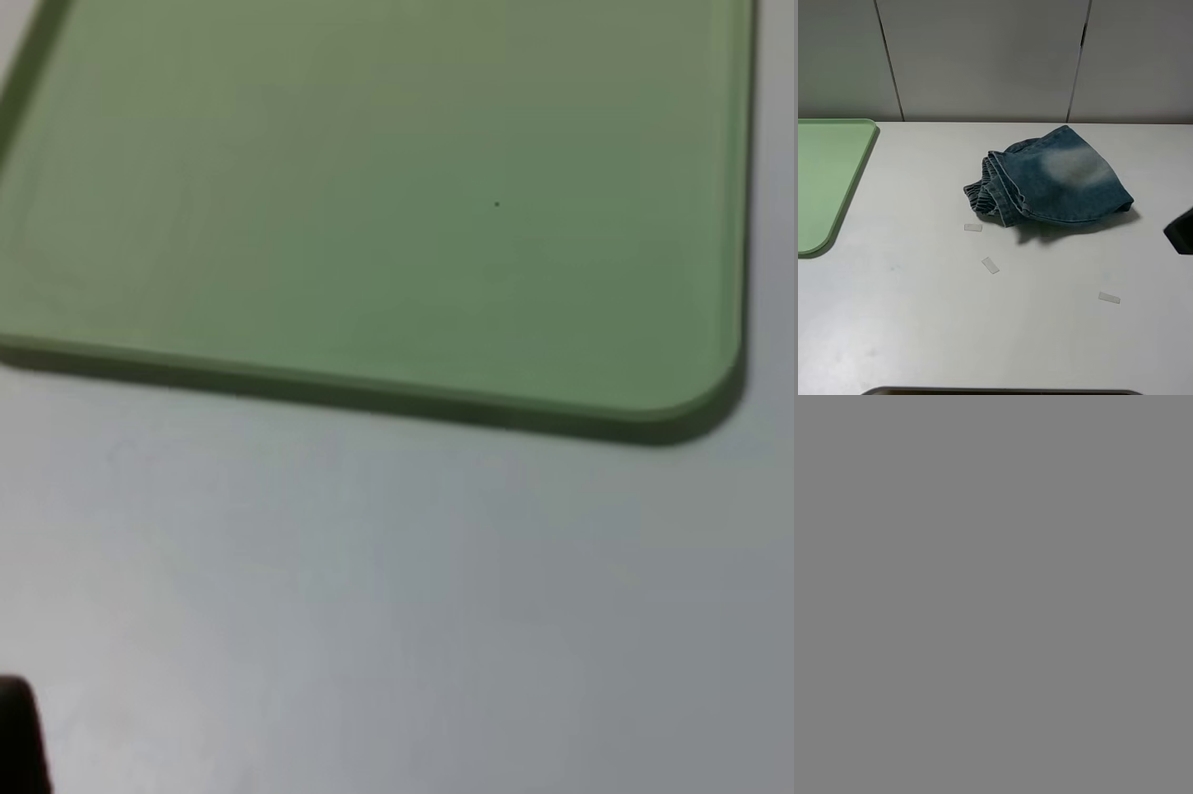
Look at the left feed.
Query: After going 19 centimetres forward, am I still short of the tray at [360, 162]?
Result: Yes.
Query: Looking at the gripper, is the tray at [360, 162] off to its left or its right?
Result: left
